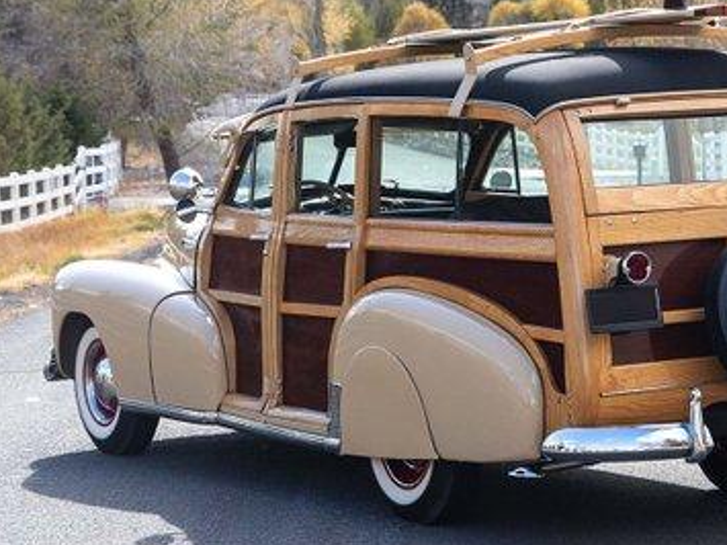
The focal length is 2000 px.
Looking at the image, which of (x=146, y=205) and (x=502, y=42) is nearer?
(x=502, y=42)

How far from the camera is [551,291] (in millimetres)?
7540

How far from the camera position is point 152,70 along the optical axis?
57.1m

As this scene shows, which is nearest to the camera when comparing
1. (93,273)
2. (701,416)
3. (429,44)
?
(701,416)

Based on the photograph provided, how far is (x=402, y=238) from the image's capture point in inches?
327

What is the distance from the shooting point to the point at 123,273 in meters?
10.3

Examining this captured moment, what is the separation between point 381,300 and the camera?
8134 mm

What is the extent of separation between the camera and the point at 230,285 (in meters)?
9.47

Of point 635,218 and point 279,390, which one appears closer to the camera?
point 635,218

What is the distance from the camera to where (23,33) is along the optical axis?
213 ft

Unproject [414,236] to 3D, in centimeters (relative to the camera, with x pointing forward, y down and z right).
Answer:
(825, -15, 21)

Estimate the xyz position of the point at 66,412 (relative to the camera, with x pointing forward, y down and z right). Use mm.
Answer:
(12395, 858, -1811)

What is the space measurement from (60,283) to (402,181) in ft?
8.96

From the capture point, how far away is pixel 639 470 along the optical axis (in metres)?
9.70

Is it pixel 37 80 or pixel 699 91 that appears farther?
pixel 37 80

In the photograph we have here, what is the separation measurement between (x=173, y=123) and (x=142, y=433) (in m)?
48.2

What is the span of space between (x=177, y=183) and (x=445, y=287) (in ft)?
7.79

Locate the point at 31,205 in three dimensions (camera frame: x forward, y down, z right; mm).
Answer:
(37457, -1233, -6115)

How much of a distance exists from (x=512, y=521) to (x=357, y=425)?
838 mm

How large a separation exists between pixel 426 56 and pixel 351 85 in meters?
0.46

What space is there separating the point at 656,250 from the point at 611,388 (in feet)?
1.91

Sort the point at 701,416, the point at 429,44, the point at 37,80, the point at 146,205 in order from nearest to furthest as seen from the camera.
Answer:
the point at 701,416
the point at 429,44
the point at 146,205
the point at 37,80

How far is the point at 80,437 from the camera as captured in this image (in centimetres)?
1128
